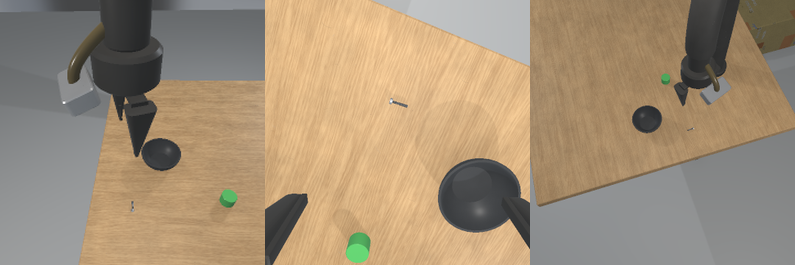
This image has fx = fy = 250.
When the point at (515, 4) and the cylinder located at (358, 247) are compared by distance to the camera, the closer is the cylinder located at (358, 247).
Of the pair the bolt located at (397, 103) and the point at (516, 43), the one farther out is the point at (516, 43).
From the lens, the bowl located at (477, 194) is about thirty-five centimetres away.
